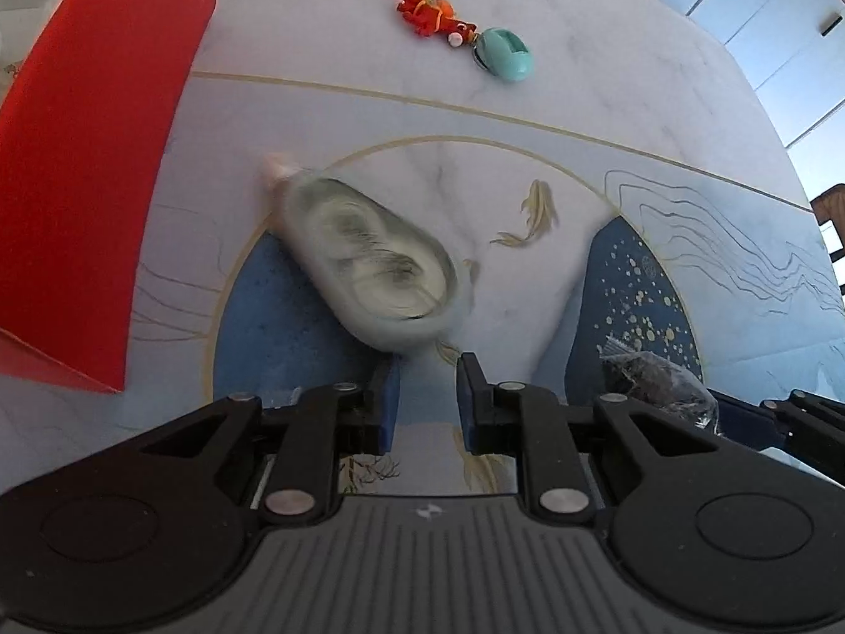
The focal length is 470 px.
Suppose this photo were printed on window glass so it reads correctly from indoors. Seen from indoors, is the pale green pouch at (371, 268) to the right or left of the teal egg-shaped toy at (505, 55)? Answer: left
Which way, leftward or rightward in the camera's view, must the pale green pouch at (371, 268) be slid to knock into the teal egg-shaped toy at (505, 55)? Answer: rightward
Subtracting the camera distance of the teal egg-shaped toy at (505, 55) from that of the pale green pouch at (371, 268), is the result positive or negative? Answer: negative
